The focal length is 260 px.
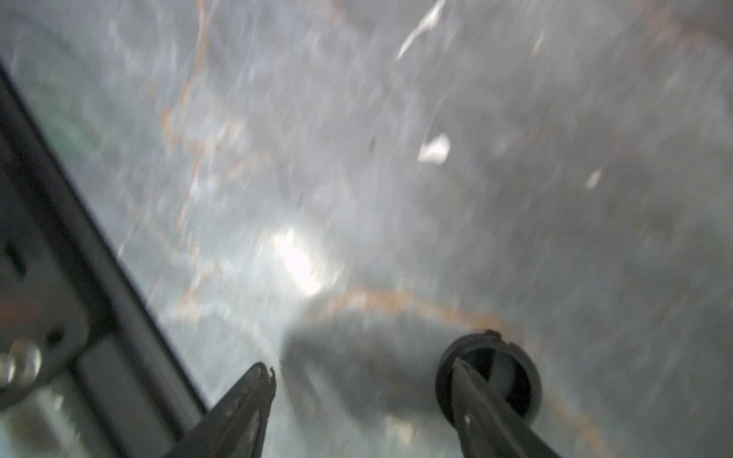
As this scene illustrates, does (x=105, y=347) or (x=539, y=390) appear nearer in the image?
(x=539, y=390)

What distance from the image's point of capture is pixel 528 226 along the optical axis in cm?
9.4

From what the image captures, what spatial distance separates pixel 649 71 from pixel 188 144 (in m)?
0.176

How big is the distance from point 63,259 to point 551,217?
7.72 inches

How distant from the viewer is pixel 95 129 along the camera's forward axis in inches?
4.58

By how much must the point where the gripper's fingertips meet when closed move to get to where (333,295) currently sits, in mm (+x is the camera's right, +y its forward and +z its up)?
(-11, 8, 25)

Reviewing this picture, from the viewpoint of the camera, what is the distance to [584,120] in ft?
0.299

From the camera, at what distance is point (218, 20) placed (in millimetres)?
108

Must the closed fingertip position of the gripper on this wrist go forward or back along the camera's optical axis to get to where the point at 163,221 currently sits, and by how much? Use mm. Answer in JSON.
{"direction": "forward", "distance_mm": 18}

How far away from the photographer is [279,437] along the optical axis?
0.108m

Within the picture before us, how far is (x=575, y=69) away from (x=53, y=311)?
0.222 meters

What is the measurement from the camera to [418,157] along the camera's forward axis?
3.88 inches

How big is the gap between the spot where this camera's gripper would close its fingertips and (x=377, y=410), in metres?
0.020

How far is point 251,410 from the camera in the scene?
79 mm

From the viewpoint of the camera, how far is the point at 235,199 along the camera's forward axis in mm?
108

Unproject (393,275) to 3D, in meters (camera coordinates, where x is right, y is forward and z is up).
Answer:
(0.014, 0.101, -0.017)

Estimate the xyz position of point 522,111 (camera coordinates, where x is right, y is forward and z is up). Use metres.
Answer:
(0.060, 0.094, 0.040)

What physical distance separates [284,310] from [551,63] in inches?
5.27

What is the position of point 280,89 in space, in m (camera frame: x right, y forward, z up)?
(-0.032, 0.105, 0.053)

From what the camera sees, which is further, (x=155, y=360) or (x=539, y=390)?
(x=155, y=360)

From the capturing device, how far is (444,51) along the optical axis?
9.7 centimetres

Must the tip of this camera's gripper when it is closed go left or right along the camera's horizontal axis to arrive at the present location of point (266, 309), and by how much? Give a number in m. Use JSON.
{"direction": "left", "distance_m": 0.039}

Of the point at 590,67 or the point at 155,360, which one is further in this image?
the point at 155,360

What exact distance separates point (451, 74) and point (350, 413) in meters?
0.130

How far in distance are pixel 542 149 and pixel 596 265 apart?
43 mm
